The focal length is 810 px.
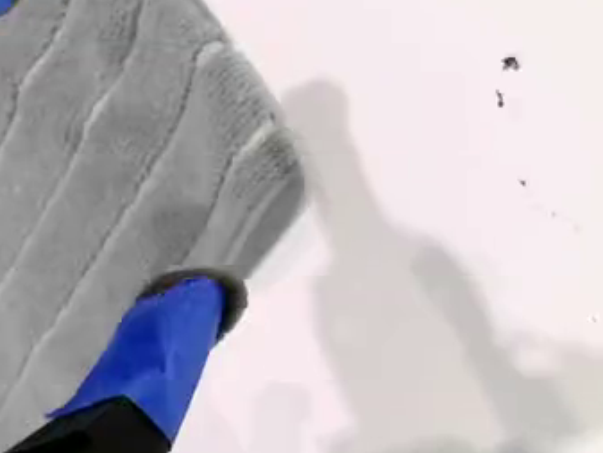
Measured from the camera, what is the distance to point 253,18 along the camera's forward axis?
21.8 centimetres

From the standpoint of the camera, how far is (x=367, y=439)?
0.23m

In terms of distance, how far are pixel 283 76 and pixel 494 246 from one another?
0.234 ft

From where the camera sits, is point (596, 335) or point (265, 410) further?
point (265, 410)

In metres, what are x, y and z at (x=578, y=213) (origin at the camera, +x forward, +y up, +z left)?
(0.192, 0.003, -0.065)

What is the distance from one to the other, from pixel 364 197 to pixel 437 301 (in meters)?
0.03

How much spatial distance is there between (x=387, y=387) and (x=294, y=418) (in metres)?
0.03

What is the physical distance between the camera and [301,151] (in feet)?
0.72

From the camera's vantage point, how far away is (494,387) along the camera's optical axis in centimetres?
20.9

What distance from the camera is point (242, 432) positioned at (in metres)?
0.25

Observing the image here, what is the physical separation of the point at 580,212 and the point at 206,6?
4.38 inches

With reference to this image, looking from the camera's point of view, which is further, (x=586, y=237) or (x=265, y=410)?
(x=265, y=410)

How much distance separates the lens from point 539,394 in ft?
0.67

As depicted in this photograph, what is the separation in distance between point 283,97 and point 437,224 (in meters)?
0.05

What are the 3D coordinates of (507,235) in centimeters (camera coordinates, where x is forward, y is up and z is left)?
(20.0, -0.2, -5.0)

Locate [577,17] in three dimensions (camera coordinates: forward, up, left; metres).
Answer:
(0.183, 0.047, -0.062)

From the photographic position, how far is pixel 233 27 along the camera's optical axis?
0.720 feet

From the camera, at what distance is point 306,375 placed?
23.5 centimetres

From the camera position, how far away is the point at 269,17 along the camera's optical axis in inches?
8.52

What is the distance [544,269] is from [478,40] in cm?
5.7
